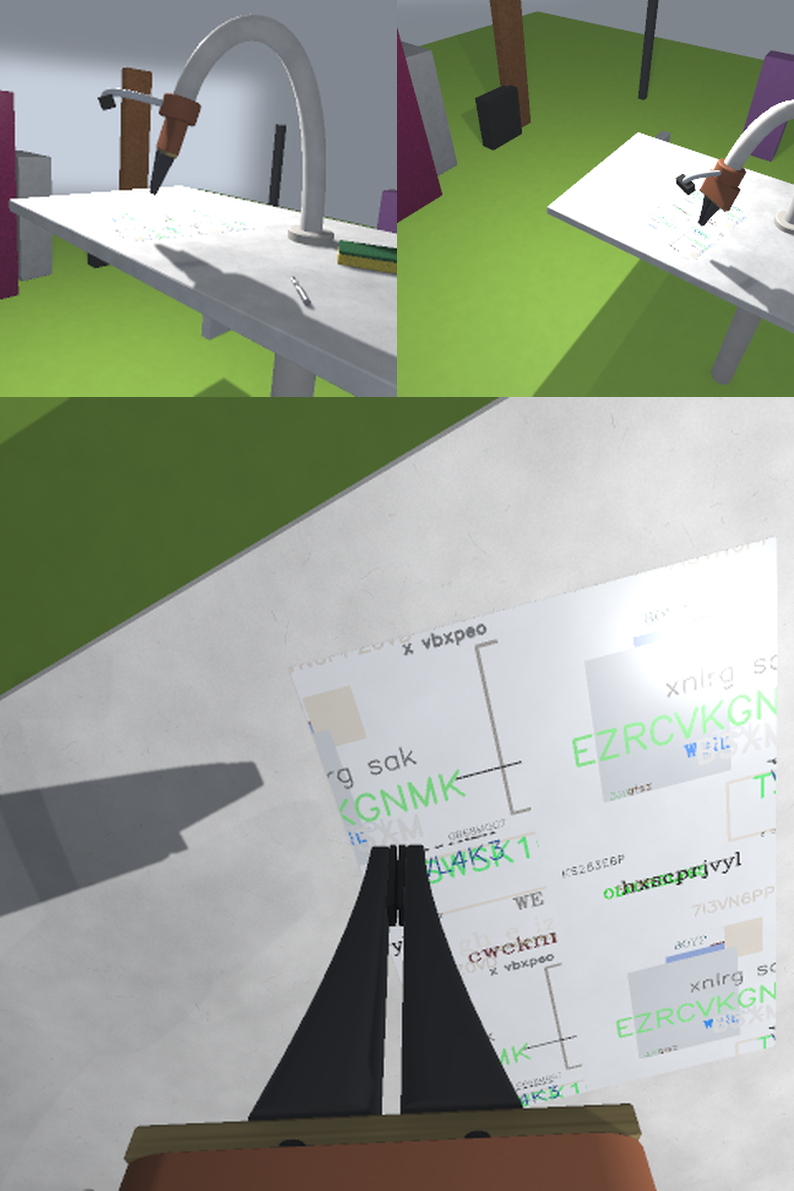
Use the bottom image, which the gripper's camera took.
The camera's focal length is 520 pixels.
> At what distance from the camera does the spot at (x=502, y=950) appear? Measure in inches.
11.1in
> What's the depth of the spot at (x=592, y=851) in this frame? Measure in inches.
10.2in
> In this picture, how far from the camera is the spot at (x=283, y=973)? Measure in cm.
28.8cm
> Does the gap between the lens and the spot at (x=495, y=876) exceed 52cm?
nope
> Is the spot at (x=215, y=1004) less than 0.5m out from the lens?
yep
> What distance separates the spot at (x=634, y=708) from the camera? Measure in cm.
23.2cm
